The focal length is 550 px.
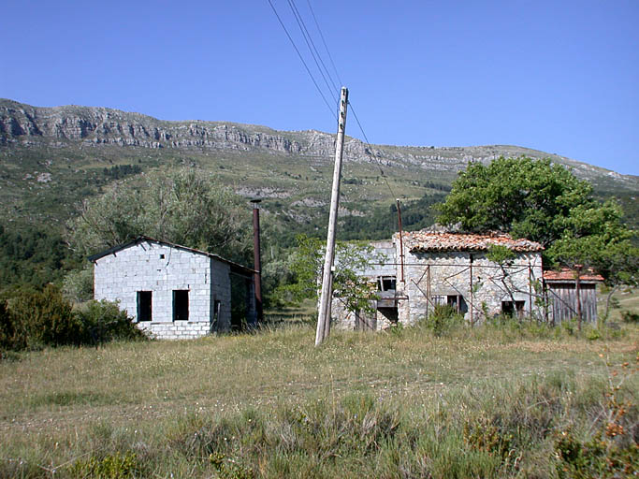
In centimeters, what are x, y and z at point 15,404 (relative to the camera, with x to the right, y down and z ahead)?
(-506, 275, 917)

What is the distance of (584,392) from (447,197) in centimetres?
2338

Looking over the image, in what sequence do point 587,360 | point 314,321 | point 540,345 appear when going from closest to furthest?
point 587,360 → point 540,345 → point 314,321

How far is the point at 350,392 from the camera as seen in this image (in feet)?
25.4

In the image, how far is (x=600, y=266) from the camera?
23.1m

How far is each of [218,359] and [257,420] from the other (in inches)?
316

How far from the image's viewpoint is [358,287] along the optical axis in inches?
874

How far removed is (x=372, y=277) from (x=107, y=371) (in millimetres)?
14502

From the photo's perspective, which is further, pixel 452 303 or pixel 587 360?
pixel 452 303

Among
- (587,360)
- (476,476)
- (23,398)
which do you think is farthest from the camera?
(587,360)

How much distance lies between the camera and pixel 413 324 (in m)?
21.3

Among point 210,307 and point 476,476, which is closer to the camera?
point 476,476

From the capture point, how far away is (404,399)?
7.42 metres

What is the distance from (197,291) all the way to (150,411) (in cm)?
1340

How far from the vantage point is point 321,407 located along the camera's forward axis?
20.9 feet

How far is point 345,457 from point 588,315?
21.6m

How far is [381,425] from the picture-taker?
6043 millimetres

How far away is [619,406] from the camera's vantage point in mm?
5305

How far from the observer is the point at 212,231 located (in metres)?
32.8

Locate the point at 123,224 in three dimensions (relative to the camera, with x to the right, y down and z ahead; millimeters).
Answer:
(-11298, -892, 31859)

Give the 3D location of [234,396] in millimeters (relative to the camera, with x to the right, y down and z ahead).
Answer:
(-1448, 2664, 9375)

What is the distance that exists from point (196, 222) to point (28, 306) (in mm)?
15737

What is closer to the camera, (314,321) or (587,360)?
(587,360)
